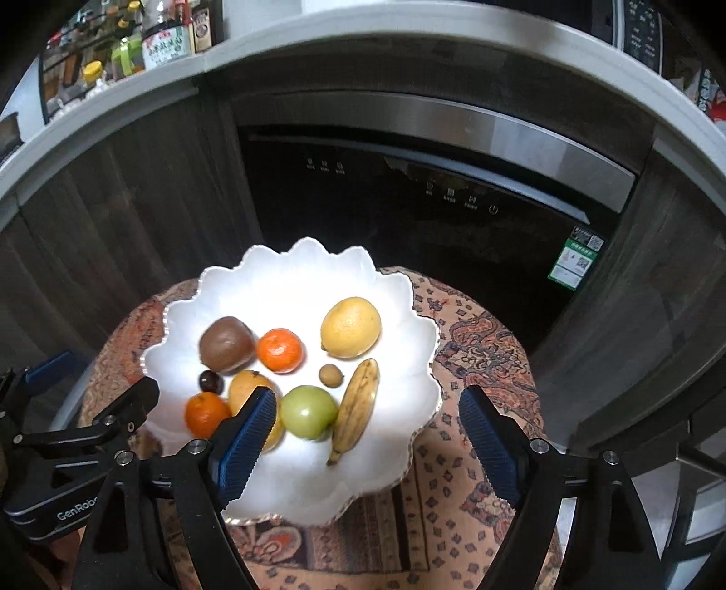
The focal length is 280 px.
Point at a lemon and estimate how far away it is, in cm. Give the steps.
Position in the image: (351, 326)
Edge pixels: (327, 351), (373, 305)
Apparent span = √((373 - 327)² + (351 - 305)²) = 65 px
Physical span ≈ 6.1 cm
Depth = focal length · physical span / apparent span = 280 · 6.1 / 65 = 26.3 cm
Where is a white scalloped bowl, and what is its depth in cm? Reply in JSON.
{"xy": [291, 289], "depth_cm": 31.4}
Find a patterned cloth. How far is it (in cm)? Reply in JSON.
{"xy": [434, 531], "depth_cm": 18.0}
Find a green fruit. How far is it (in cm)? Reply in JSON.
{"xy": [308, 410], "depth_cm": 20.9}
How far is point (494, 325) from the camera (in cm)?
31.7
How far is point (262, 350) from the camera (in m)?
0.256
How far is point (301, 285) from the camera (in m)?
0.314
